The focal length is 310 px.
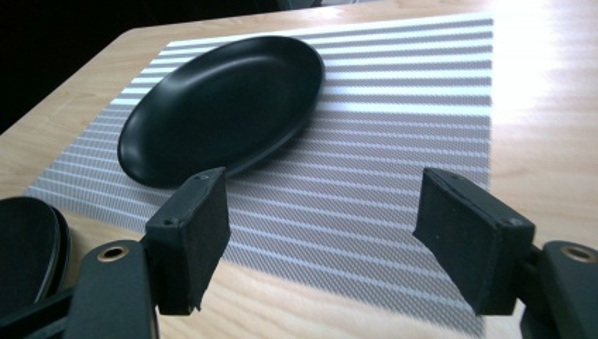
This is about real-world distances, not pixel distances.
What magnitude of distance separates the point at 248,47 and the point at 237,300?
0.887 feet

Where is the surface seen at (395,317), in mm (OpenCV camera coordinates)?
(51, 78, 161)

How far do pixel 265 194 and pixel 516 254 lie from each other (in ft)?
0.616

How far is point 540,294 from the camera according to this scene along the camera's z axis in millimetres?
61

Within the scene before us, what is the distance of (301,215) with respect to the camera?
0.715 ft

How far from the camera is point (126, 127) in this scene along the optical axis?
0.312 meters

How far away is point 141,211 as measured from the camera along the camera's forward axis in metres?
0.268

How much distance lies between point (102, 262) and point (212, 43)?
1.447 feet

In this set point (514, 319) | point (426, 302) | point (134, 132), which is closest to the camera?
point (514, 319)

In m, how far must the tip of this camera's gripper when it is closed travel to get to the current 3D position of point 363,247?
0.093

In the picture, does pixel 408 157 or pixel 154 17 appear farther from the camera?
pixel 154 17

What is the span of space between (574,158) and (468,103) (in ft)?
0.251

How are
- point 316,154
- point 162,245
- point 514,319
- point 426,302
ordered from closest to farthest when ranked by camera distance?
1. point 162,245
2. point 514,319
3. point 426,302
4. point 316,154

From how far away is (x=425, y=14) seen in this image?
32.8cm

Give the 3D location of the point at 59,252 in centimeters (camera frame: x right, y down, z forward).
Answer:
(-17.1, 6.0, 21.9)

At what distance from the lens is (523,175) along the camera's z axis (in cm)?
18.7

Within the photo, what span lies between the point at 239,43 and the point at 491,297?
0.351 meters

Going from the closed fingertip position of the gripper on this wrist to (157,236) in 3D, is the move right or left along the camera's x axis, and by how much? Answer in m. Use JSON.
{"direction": "left", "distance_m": 0.040}

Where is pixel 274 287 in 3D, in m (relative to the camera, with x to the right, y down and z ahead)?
(-0.015, 0.074, 0.191)

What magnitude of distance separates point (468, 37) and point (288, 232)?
245 millimetres

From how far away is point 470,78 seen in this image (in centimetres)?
25.1

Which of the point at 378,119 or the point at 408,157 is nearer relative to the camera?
the point at 408,157

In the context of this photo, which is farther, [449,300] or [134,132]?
[134,132]

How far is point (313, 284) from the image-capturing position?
7.28 inches

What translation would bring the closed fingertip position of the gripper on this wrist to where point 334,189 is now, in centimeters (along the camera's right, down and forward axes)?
(1.8, 0.9, 11.0)

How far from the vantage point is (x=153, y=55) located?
0.481 m

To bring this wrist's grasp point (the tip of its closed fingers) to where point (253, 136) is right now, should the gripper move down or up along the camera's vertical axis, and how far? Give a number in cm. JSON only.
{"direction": "up", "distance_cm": 3.6}
